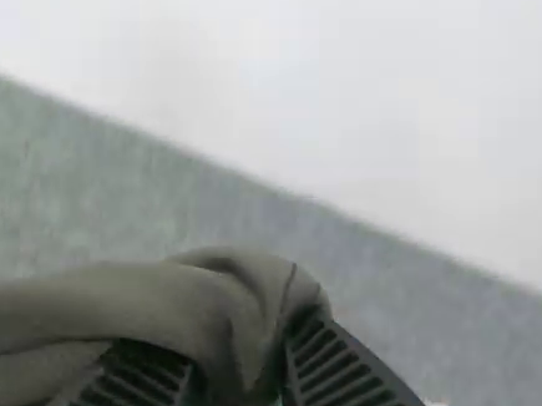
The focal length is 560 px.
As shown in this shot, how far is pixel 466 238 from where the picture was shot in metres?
0.63

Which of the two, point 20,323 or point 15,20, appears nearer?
point 20,323

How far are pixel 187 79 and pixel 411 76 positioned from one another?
212 mm

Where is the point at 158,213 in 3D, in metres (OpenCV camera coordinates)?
(-0.106, 0.010, 0.536)

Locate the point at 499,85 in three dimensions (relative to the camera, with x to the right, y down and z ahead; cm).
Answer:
(20.6, -10.7, 51.1)

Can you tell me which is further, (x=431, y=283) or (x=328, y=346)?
(x=431, y=283)

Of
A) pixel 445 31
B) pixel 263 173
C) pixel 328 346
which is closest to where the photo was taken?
pixel 328 346

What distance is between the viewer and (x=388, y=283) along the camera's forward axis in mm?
567

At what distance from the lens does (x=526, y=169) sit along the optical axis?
22.30 inches

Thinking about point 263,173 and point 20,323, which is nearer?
point 20,323

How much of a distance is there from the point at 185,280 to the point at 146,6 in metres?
0.45

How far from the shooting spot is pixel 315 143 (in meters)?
0.58

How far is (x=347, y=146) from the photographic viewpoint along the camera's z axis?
576mm

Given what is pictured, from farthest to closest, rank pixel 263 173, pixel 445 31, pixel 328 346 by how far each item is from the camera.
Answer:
pixel 263 173 → pixel 445 31 → pixel 328 346

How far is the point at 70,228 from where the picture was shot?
495 millimetres

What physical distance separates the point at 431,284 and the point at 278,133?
22.2 centimetres

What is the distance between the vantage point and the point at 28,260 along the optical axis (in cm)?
46.0

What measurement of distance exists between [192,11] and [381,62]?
17.6 cm

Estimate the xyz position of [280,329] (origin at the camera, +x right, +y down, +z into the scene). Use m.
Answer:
(0.002, 0.025, 0.113)

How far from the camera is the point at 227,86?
0.55 metres

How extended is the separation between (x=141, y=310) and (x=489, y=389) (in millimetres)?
488

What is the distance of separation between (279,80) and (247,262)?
1.439 feet

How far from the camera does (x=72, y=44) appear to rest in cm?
53.8
